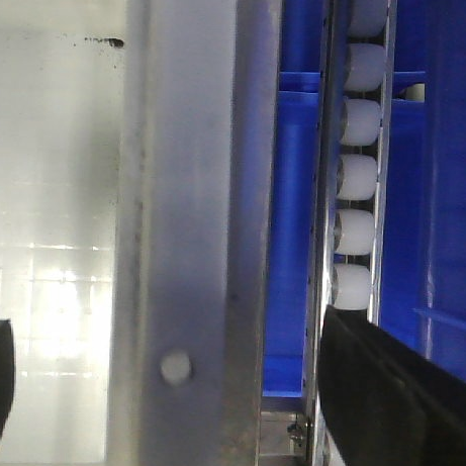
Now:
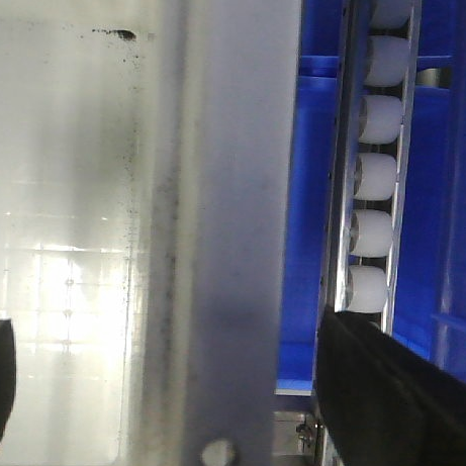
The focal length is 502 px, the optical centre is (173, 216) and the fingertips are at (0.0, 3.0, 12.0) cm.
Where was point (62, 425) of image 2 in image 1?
[56, 423]
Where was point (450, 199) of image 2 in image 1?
[429, 198]
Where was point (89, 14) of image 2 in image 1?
[81, 23]
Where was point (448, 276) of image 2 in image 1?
[430, 272]
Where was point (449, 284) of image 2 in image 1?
[431, 280]
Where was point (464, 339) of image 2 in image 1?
[445, 330]
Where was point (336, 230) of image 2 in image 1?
[320, 230]
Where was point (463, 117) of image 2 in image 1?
[438, 118]
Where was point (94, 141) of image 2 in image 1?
[86, 143]
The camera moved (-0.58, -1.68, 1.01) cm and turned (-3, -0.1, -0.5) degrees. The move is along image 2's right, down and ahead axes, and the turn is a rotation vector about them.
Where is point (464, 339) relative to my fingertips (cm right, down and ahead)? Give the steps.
In image 1: (445, 330)
Lens distortion: small
Corrected for the turn = (445, 330) rotated by (3, 0.1, 0.5) degrees = (442, 305)
Disparity in y = 305 - 339 = -34 px
Pixels from centre = 305 - 216 = 89 px
Depth = (focal length × move down - pixels from centre × move ahead) / disparity = (502 × (-1.68) - 89 × 1.01) / (-34) = (-843.36 - 89.89) / (-34) = -933.25 / (-34) = 27.4 cm
Right of the camera ≈ 15.6 cm
Down from the camera ≈ 6.6 cm
From the fingertips = (right, down, depth) - fingertips = (15.6, 6.6, 27.4) - (0.0, 3.0, 12.0) = (15.6, 3.6, 15.4) cm
If I closed now, would that point be between the fingertips? no
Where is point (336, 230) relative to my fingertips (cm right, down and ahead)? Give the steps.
In image 1: (320, 230)
Lens distortion: small
Corrected for the turn = (320, 230) rotated by (3, 0.1, 0.5) degrees = (321, 205)
Disparity in y = 205 - 230 = -25 px
Pixels from centre = 205 - 216 = -11 px
Depth = (focal length × move down - pixels from centre × move ahead) / disparity = (502 × (-1.68) - (-11) × 1.01) / (-25) = (-843.36 - (-11.11)) / (-25) = -832.25 / (-25) = 33.3 cm
Right of the camera = (x - centre x) × depth / focal length = (336 - 173) × 33.3 / 502 = 10.8 cm
Down from the camera = (y - centre y) × depth / focal length = (230 - 216) × 33.3 / 502 = 0.9 cm
From the fingertips = (right, down, depth) - fingertips = (10.8, 0.9, 33.3) - (0.0, 3.0, 12.0) = (10.8, -2.1, 21.3) cm
If I closed now, would that point be between the fingertips? no
